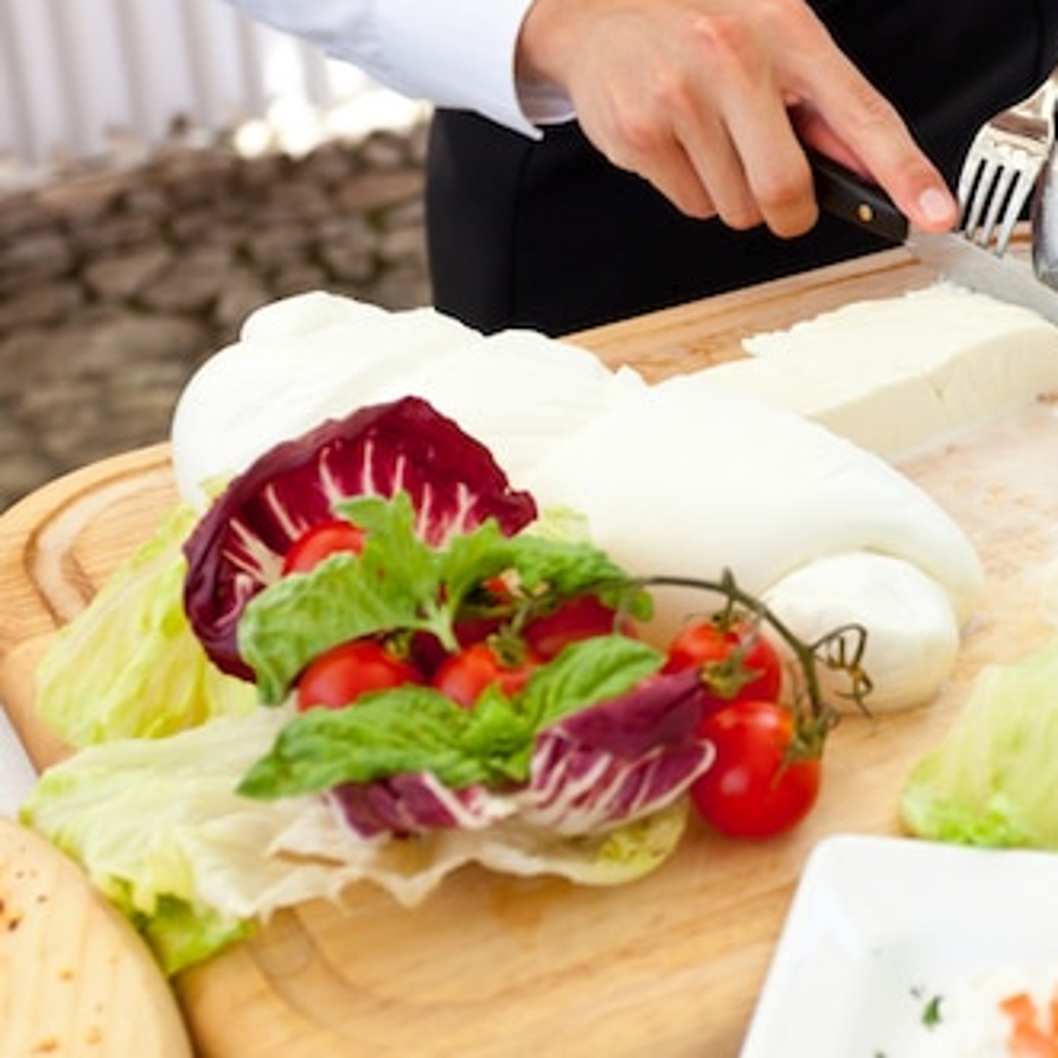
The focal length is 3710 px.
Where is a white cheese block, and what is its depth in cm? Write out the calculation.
Position in the image: (739, 497)
Endpoints: (544, 458), (970, 541)
Apparent span = sqrt((970 - 544)^2 + (541 - 458)^2) = 434 px
True span: about 15.3 cm
Distance from the camera = focal length * true span / apparent span = 3710 * 15.3 / 434 = 130.8 cm
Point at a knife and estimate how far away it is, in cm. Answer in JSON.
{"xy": [989, 273], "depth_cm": 148.8}
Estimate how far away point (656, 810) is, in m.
1.20
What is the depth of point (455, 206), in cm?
170.2
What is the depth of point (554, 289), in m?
1.69
